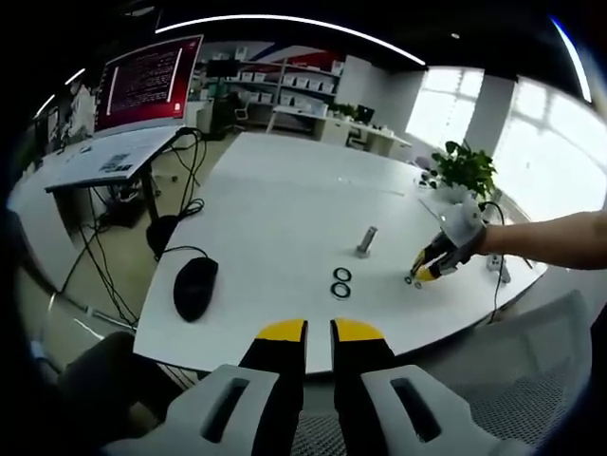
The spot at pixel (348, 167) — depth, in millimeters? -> 864 millimeters.
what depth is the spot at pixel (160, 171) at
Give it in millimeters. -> 2146 millimeters.
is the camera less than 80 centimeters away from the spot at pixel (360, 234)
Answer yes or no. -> Yes.
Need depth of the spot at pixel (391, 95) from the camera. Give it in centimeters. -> 448.2 centimeters.
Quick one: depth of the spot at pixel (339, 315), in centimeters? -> 29.4 centimeters.
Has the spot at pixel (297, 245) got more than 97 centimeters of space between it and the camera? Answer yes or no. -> No.
